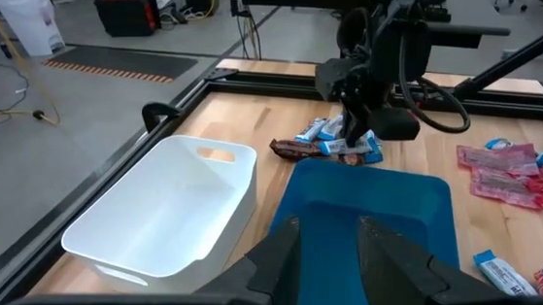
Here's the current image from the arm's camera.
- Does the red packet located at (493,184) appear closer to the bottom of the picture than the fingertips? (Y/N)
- N
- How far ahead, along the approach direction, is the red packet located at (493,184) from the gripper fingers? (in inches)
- 12.8 inches
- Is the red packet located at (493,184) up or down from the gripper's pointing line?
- down
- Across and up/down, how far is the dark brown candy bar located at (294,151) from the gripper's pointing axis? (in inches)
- 0.8 inches left, 3.2 inches down
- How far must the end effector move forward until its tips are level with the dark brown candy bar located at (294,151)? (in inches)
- 15.0 inches
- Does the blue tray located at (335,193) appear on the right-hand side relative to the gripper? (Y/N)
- Y
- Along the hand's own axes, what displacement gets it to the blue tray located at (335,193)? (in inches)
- 1.4 inches right, 4.4 inches down, 11.3 inches forward
